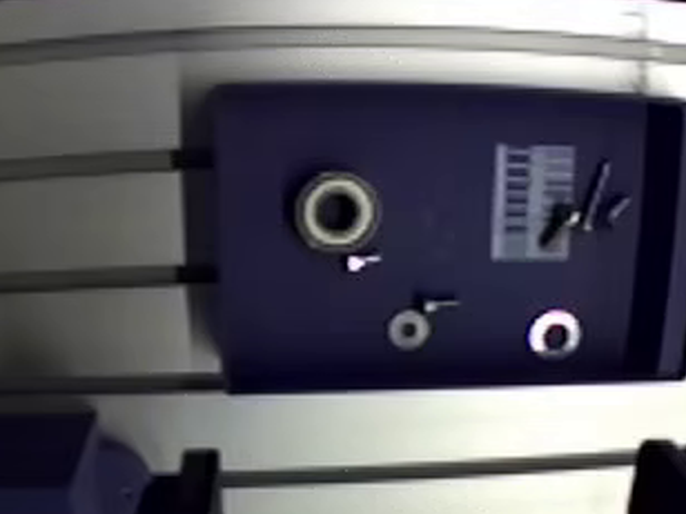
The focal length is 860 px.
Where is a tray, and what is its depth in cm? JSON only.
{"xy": [455, 127], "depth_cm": 33.9}
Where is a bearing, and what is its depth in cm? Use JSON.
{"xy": [335, 212], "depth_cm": 34.8}
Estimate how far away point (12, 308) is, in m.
0.367
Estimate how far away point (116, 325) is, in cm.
37.2
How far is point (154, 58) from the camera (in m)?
0.329
